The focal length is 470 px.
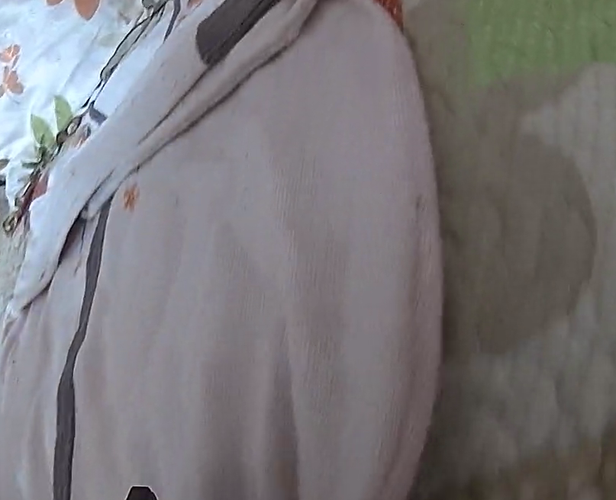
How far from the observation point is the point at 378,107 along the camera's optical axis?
0.14 meters

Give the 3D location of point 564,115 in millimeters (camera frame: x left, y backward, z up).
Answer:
(-65, -103, 38)

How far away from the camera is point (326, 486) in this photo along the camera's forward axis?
9.2 cm

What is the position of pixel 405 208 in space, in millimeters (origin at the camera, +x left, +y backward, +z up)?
(-24, -112, 11)

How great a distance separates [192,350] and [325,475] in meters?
0.07

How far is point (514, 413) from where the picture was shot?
0.283ft

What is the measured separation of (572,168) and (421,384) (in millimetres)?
62

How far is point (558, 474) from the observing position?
0.247ft

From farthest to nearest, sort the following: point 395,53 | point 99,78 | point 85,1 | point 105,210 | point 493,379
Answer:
point 99,78
point 85,1
point 105,210
point 395,53
point 493,379

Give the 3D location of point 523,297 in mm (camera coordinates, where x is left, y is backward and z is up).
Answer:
(-47, -95, -8)

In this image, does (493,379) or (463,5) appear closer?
(493,379)

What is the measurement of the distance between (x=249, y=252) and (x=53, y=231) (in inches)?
10.37

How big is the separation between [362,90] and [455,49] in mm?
35

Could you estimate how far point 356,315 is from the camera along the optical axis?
0.11 m

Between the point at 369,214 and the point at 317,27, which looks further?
the point at 317,27

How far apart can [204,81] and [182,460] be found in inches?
7.16

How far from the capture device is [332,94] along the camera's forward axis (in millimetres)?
156

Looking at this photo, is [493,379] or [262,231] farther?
[262,231]

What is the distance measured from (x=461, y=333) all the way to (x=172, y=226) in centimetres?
14.1

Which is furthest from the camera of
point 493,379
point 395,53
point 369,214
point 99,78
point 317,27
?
point 99,78

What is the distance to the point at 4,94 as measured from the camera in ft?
1.67

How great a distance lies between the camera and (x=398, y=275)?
0.342 ft

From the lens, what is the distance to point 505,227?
0.10 m
